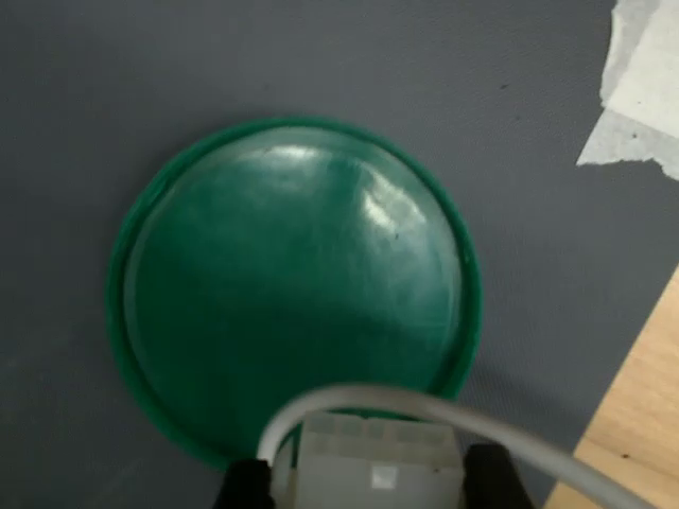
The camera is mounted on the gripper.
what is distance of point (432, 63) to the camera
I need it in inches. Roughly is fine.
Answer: 7
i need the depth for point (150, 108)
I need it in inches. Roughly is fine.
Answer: 7
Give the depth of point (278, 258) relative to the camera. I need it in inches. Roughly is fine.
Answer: 7
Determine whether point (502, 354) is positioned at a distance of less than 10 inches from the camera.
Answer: Yes.
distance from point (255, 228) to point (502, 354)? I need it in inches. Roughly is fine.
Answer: 3
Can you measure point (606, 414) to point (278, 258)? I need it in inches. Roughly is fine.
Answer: 4
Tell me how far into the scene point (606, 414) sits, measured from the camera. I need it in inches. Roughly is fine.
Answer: 7
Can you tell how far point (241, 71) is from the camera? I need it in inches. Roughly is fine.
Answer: 7
